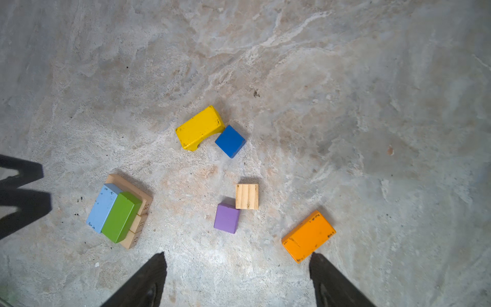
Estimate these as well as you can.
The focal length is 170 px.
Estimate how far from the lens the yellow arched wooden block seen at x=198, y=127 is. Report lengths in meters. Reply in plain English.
In this image, the depth of the yellow arched wooden block seen at x=198, y=127 is roughly 0.221 m.

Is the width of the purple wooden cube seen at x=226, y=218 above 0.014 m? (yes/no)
yes

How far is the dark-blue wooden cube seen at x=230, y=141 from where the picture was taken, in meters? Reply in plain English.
The z-distance from the camera to the dark-blue wooden cube seen at x=230, y=141 is 0.226 m.

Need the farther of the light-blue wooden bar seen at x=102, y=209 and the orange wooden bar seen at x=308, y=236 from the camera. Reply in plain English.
Measured from the camera, the farther of the light-blue wooden bar seen at x=102, y=209 and the orange wooden bar seen at x=308, y=236 is the light-blue wooden bar.

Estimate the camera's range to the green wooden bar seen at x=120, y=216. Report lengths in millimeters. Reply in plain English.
The distance between the lens and the green wooden bar seen at x=120, y=216 is 237 mm.

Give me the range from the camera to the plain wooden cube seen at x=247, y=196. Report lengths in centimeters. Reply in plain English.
The distance from the camera to the plain wooden cube seen at x=247, y=196 is 22.1 cm.

